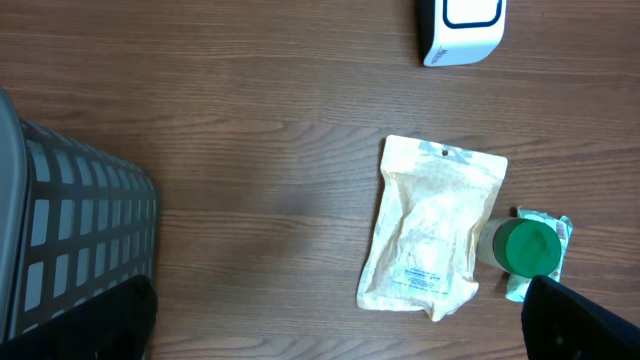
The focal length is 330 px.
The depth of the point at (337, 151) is 17 inches.
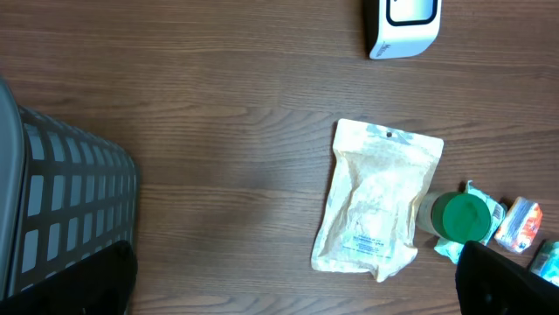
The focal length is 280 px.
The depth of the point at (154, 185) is 16 inches.
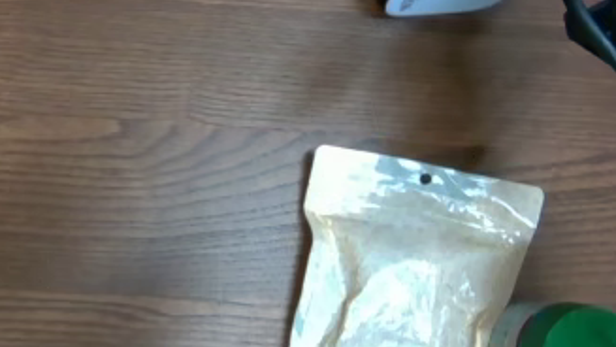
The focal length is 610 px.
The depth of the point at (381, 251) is 17 inches.
